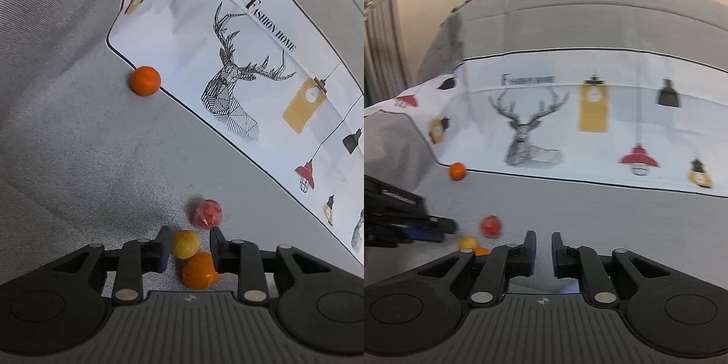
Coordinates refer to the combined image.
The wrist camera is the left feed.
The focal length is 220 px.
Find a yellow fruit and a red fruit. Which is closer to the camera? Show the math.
Yellow fruit: pixel (184, 244), depth ≈ 18.9 cm
Red fruit: pixel (207, 213), depth ≈ 21.5 cm
Depths: 18.9 < 21.5
Closer to the camera: yellow fruit
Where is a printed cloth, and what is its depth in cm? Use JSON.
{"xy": [257, 79], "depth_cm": 34.8}
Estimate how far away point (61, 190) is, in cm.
15.5
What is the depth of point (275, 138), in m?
0.383
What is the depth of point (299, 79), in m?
0.356
